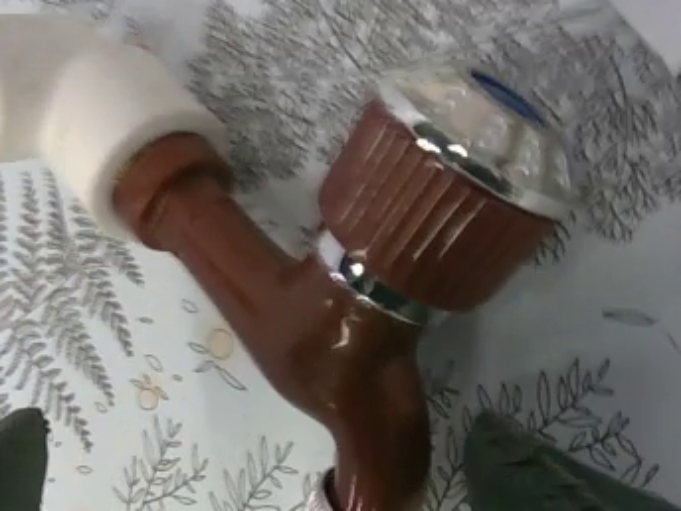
### depth of the reddish-brown faucet at (321, 307)
I need it in m. Format: JSON
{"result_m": 0.137}

### depth of the point at (571, 442)
I need it in m. Format: JSON
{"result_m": 0.144}

### depth of the white plastic pipe fitting at (48, 88)
I need it in m. Format: JSON
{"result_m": 0.172}

### depth of the round ribbed knob at (442, 197)
I need it in m. Format: JSON
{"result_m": 0.122}

### depth of the point at (113, 199)
I need it in m. Format: JSON
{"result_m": 0.169}

